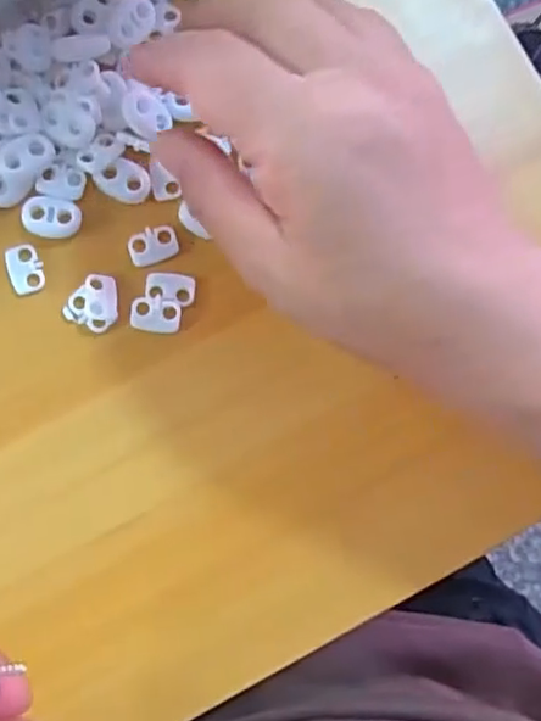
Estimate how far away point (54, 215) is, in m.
0.27
